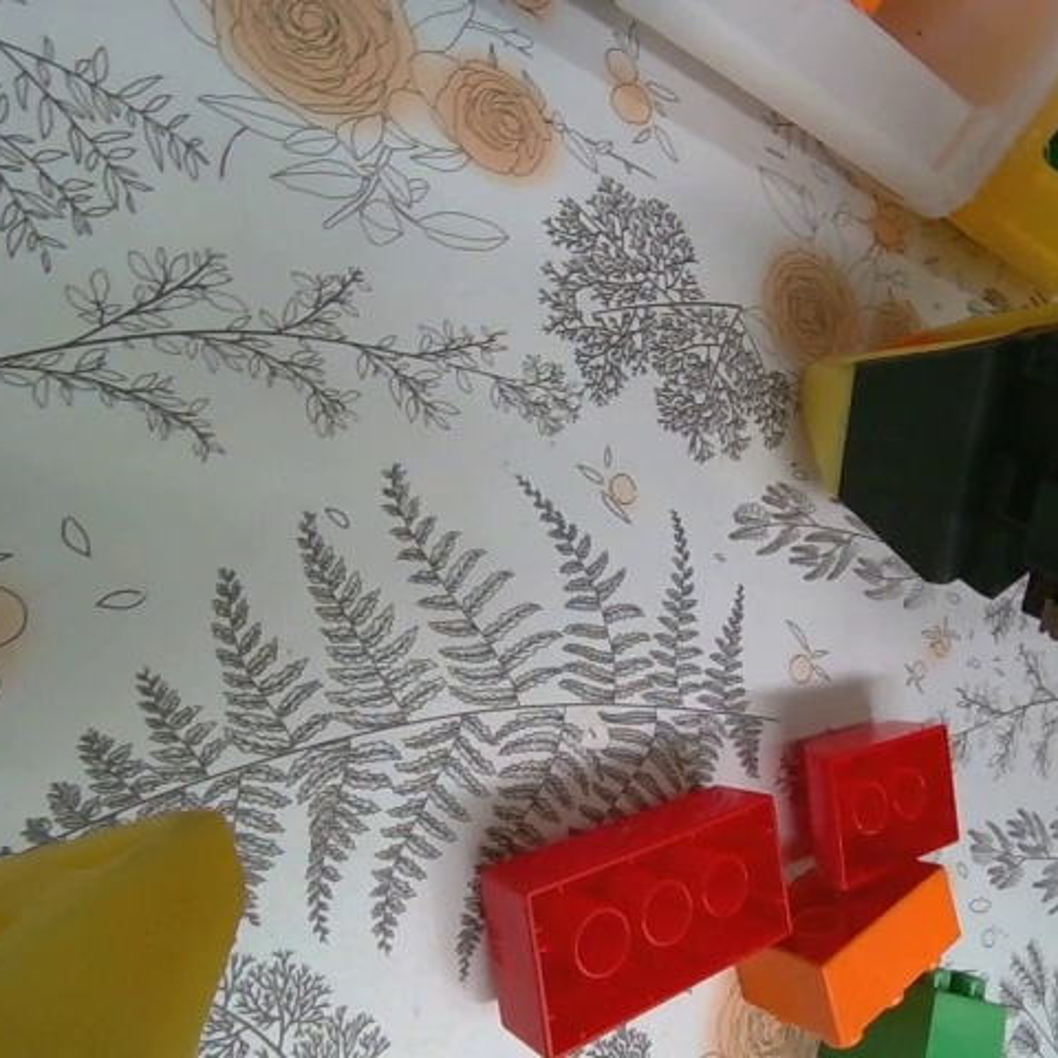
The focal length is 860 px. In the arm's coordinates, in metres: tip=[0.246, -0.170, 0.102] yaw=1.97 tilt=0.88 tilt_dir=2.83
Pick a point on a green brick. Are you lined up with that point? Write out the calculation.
Green brick: at (935, 1021)
Spot straight below the gripper: (373, 777)
Gap right in the image: about 0.128 m
Gap up in the image: about -0.064 m
Image right, in the arm's axes = (cos(yaw), sin(yaw)) = (cos(1.97), sin(1.97)) = (-0.389, 0.921)
Image up, in the arm's axes = (-sin(yaw), cos(yaw)) = (-0.921, -0.389)
Move = gap right * image right + gap up * image up = 0.128 * (-0.389, 0.921) + (-0.064) * (-0.921, -0.389) = (0.009, 0.143) m
Goal = tip + move = (0.246, -0.170) + (0.009, 0.143) = (0.255, -0.027) m
Distance to move = sqrt(0.009^2 + 0.143^2) = 0.143 m
Lined up (within 0.02 m)? 0.143 >= 0.02, so no
